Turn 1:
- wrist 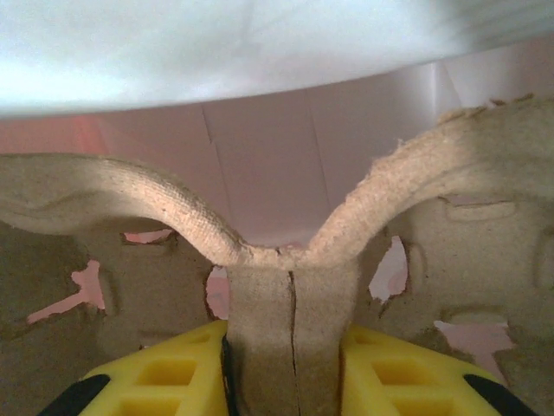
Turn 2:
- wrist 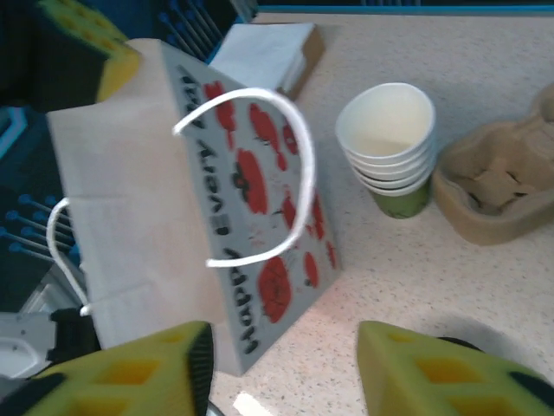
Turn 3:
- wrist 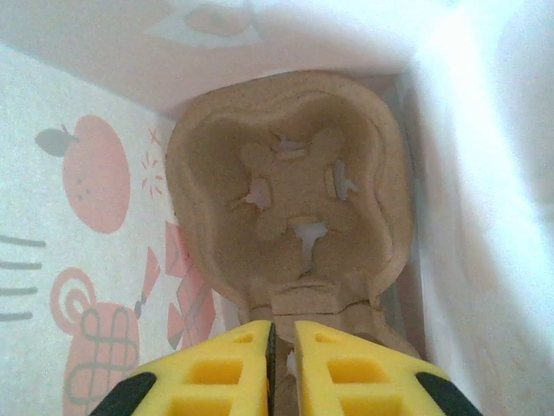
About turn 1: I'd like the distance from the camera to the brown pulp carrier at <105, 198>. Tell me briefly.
About 72 millimetres from the camera.
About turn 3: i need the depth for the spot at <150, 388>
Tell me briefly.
Depth: 58 millimetres.
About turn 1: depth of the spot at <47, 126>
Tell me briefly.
Depth: 210 millimetres.
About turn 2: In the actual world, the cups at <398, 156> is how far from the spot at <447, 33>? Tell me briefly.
389 millimetres or so.
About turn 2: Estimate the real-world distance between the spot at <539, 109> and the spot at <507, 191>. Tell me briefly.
Estimated: 84 millimetres.
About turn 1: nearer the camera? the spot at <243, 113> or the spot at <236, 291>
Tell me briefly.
the spot at <236, 291>
